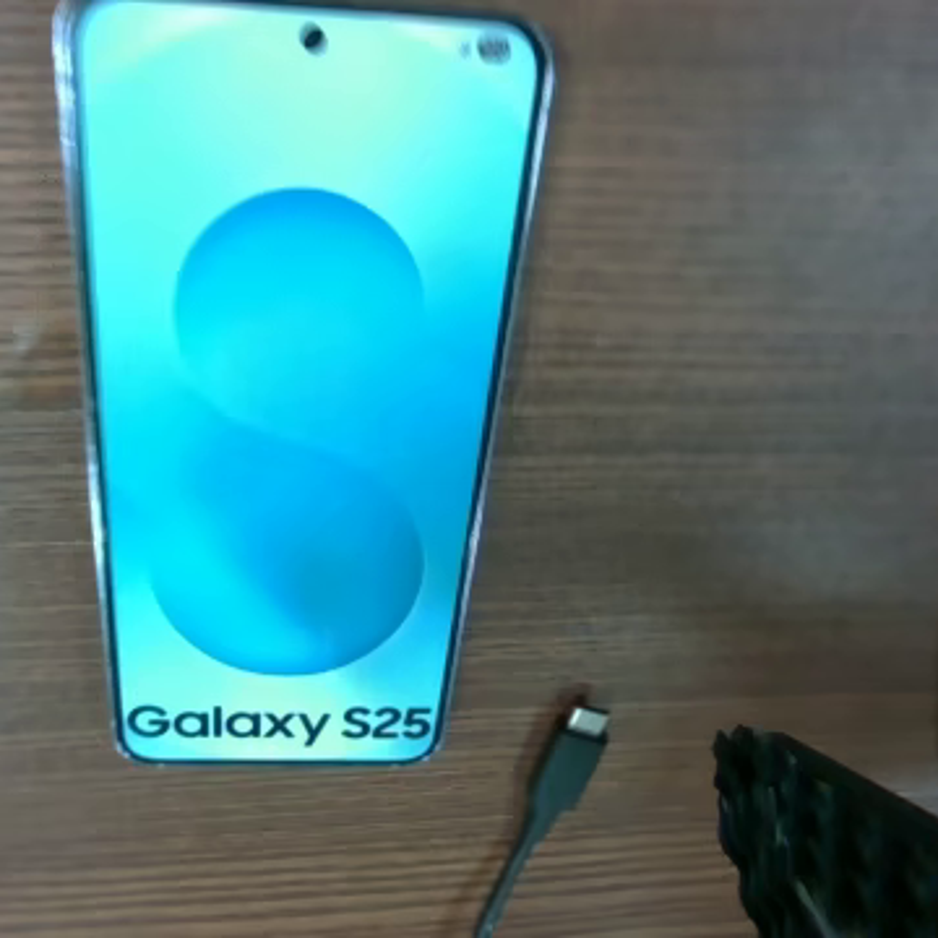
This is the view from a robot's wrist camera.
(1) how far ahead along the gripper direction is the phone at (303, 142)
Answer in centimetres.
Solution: 6.6 centimetres
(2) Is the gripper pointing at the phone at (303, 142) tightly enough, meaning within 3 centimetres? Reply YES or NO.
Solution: NO
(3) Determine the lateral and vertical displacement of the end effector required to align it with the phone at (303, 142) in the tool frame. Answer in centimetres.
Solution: left 0.6 centimetres and up 6.1 centimetres
